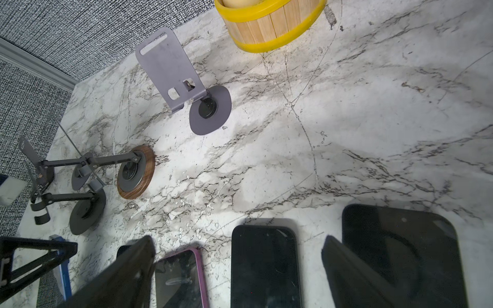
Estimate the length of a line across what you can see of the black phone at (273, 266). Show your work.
Physical span ≈ 7.2 cm
Edges: (231, 266), (298, 266)
Span in pixels = 298 - 231 = 67 px
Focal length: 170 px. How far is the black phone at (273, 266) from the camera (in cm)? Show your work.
Distance = focal length · physical span / span in pixels = 170 · 7.2 / 67 = 18.3 cm
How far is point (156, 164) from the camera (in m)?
0.308
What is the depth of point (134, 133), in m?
0.373
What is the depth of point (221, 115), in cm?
27.4
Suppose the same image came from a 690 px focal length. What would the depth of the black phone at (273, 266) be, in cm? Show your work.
Distance = focal length · physical span / span in pixels = 690 · 7.2 / 67 = 74.1 cm
